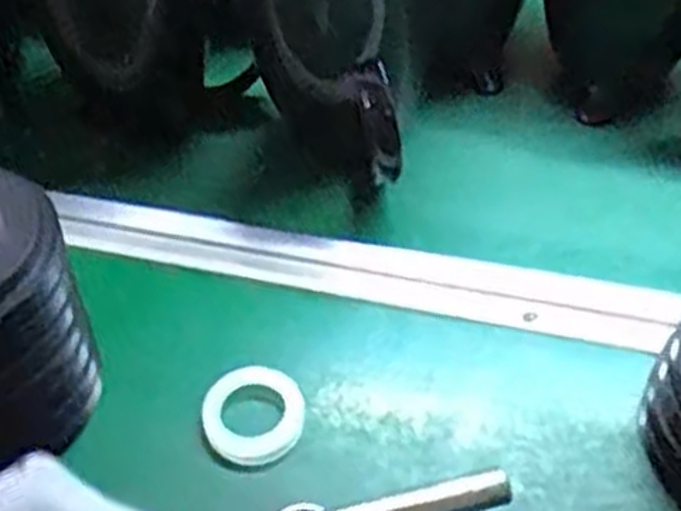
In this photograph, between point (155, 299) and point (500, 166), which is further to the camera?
point (500, 166)

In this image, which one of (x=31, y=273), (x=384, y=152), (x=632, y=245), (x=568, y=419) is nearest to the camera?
(x=31, y=273)

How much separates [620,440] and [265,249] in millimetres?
251

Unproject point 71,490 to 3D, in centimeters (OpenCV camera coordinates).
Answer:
(-7.5, 6.5, 29.5)

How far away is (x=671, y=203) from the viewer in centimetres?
74.0

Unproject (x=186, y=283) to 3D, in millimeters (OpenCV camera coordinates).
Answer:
(-101, 18, 683)

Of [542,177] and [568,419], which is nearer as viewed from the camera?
[568,419]

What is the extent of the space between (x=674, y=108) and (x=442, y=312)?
0.24 m

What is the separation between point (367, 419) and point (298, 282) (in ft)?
0.37

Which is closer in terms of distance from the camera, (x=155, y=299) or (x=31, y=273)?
(x=31, y=273)

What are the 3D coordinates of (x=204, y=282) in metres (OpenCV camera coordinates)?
(-0.089, 0.017, 0.684)

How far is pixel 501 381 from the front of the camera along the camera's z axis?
0.62m

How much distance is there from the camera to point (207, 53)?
2.608 feet

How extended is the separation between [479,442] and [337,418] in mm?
81

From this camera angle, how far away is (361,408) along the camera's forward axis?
0.62 m

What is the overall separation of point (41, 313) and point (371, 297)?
0.721 feet

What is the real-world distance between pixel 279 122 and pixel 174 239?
5.54 inches

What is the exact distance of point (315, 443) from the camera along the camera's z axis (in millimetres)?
608

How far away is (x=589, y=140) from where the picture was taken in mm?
770

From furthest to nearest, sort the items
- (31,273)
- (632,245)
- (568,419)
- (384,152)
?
(632,245)
(384,152)
(568,419)
(31,273)

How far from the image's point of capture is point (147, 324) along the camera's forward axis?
661 mm

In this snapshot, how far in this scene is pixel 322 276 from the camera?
685mm

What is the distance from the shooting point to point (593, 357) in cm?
63.6
